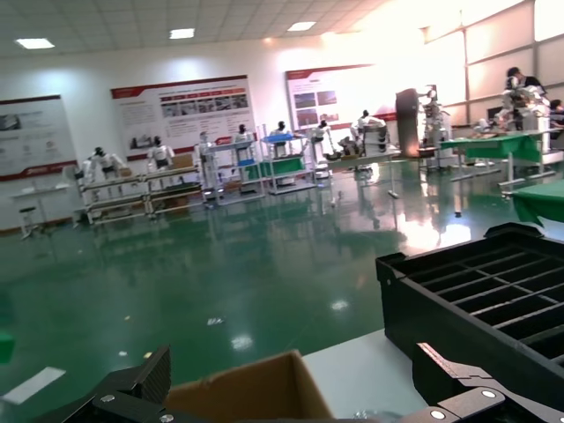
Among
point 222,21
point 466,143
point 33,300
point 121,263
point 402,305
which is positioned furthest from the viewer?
point 222,21

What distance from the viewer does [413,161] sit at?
800.6 centimetres

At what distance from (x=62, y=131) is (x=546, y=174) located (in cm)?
859.4

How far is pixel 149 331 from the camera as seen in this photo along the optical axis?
97.08 inches

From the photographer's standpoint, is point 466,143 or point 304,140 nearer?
point 466,143

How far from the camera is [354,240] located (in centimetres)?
373.6

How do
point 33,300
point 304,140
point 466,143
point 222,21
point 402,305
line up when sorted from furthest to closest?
point 304,140, point 222,21, point 466,143, point 33,300, point 402,305

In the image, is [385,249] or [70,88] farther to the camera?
[70,88]

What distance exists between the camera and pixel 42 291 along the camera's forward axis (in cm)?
348.6

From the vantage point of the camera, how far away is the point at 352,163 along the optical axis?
4981 millimetres

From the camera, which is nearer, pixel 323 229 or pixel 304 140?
pixel 323 229

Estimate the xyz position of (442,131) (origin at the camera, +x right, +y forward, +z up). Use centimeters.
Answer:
(317.4, 668.9, 151.8)

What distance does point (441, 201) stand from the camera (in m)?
4.665

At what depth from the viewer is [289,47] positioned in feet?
24.824

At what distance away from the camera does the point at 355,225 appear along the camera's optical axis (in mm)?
4256

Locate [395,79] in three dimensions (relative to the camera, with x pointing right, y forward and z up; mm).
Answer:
(2635, 7843, 2964)

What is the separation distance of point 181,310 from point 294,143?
17.603 feet

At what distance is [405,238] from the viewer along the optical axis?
3.551 meters

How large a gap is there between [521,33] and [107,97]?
8166 mm

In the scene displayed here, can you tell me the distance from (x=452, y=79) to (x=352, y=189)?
3881 millimetres

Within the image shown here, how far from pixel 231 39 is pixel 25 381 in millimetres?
7024

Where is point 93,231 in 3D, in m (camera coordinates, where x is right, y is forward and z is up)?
(-3.180, 5.884, -0.369)

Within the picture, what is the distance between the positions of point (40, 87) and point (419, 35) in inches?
316.93
